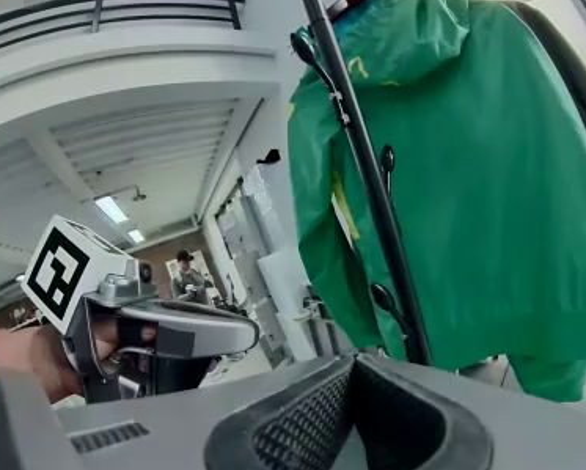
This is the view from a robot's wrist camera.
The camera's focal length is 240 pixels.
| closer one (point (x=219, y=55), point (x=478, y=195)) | point (x=478, y=195) |
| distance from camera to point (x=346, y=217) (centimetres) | 39.8 |
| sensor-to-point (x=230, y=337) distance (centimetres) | 18.1 |
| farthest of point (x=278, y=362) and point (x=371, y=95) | point (x=278, y=362) |
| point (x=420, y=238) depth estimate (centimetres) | 33.0 |
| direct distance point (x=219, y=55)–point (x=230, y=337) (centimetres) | 227.9 |
